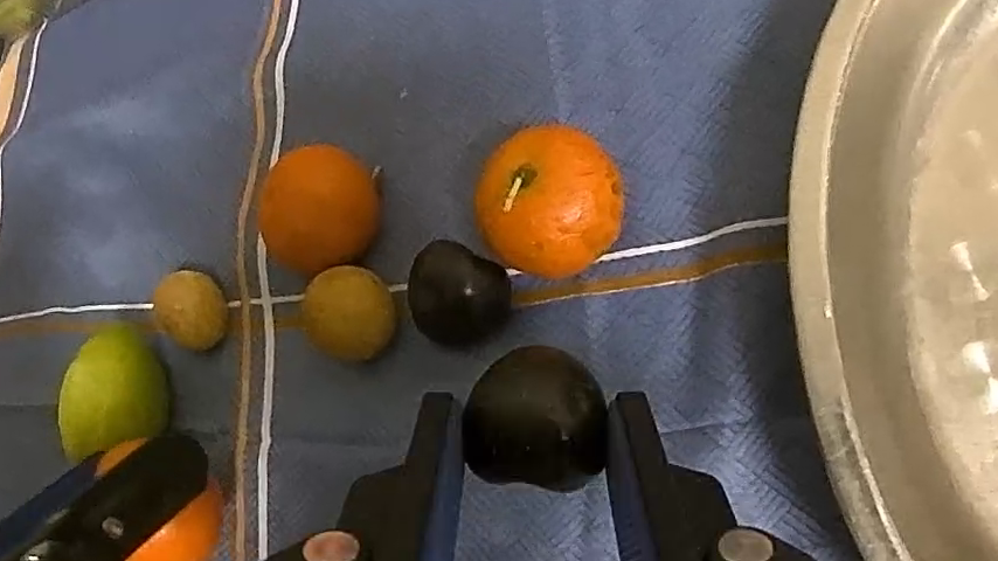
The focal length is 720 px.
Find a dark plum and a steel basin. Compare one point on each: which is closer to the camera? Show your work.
Dark plum: pixel (536, 434), depth ≈ 11.7 cm
Steel basin: pixel (905, 36), depth ≈ 15.0 cm
Comparison: 11.7 < 15.0
Closer: dark plum
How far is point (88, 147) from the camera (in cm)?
27.8
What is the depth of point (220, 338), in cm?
21.4
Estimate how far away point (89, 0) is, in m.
0.323
